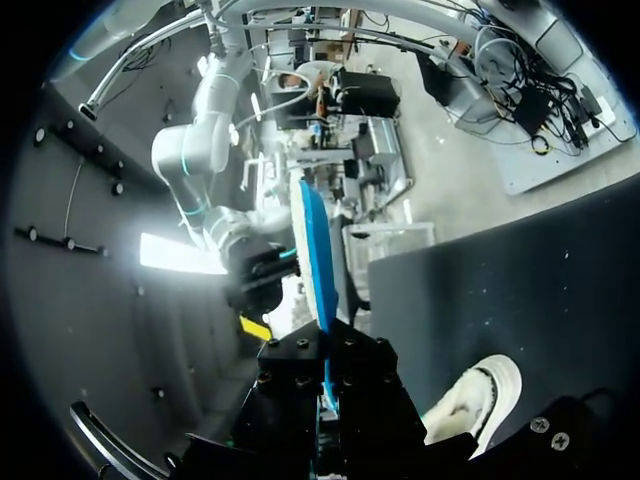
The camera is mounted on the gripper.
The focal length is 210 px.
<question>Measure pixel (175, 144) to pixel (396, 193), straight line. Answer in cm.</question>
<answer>about 187.8cm</answer>
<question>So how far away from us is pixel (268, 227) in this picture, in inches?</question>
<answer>about 16.4in</answer>
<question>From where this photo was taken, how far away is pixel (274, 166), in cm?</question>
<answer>about 177.1cm</answer>
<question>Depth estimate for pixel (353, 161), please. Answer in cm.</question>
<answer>about 234.5cm</answer>
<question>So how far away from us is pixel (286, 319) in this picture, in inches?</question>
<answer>about 201.2in</answer>
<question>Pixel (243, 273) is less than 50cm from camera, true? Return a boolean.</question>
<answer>true</answer>
